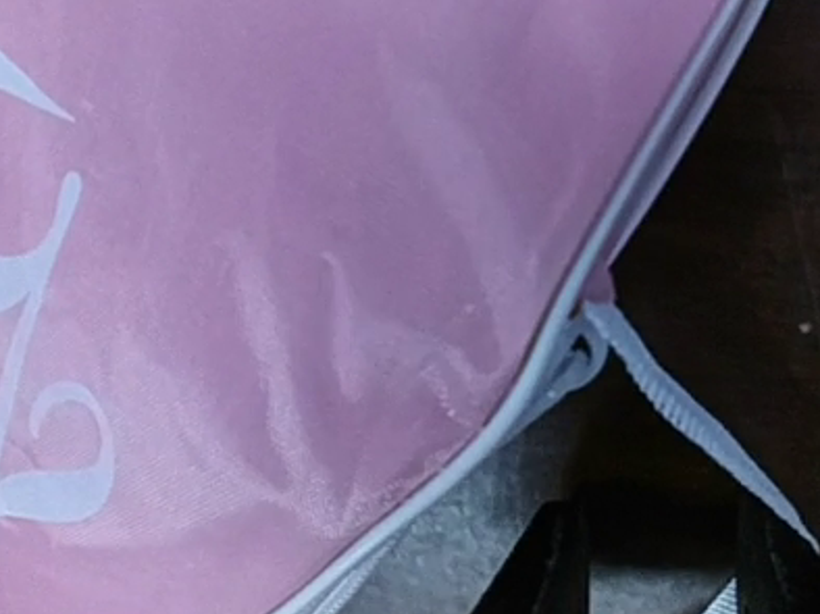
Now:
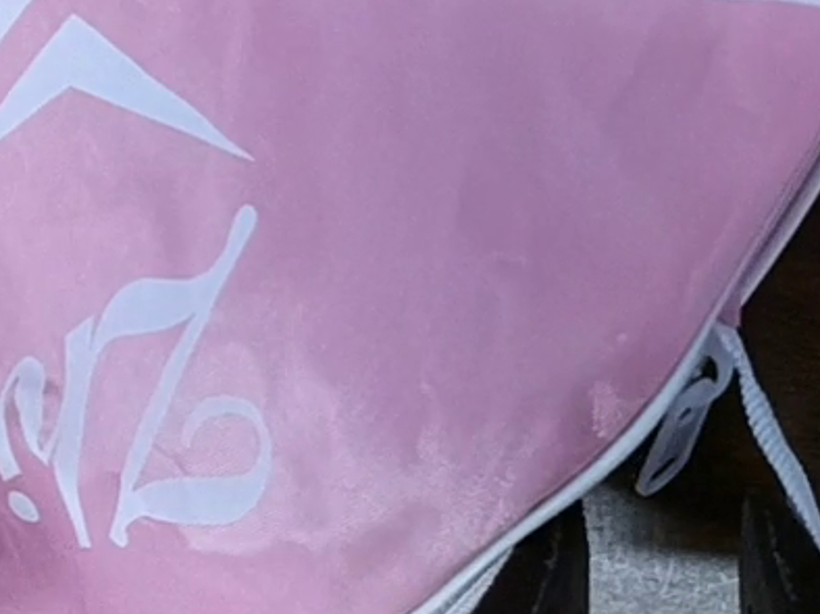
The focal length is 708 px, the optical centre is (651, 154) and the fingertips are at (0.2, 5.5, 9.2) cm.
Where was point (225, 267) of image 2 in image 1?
[55, 241]
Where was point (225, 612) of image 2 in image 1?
[100, 611]
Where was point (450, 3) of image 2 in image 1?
out of view
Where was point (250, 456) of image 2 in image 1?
[94, 447]
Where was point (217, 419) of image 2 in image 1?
[59, 407]
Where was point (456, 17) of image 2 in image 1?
out of view
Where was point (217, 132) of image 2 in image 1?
[40, 92]
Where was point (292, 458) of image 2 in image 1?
[134, 448]
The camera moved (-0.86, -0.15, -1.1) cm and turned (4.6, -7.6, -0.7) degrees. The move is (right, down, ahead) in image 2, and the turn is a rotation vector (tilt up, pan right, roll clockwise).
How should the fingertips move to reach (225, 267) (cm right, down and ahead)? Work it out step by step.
In image 1: (55, 241)
Lens distortion: too large to triangulate
Depth by eye ≈ 10.8 cm
Right of the camera ≈ -7.5 cm
Down from the camera ≈ 2.0 cm
Offset = (right, down, depth) - fingertips = (-7.5, 2.0, 10.8) - (0.2, 5.5, 9.2) = (-7.7, -3.5, 1.6) cm
Is that point where the fingertips would close? no
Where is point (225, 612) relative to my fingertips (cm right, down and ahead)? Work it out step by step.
In image 1: (100, 611)
Lens distortion: too large to triangulate
Depth by eye ≈ 11.3 cm
Right of the camera ≈ -9.4 cm
Down from the camera ≈ 10.1 cm
Offset = (right, down, depth) - fingertips = (-9.4, 10.1, 11.3) - (0.2, 5.5, 9.2) = (-9.6, 4.6, 2.1) cm
Is that point where the fingertips would close? no
